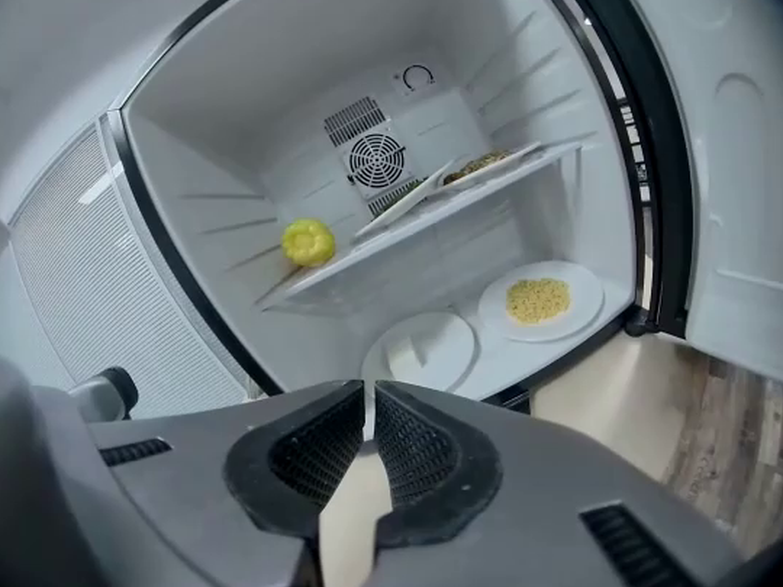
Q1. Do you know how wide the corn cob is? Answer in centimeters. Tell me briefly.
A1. About 5 cm.

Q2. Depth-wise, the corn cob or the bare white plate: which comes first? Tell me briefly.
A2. The corn cob, by the look of it.

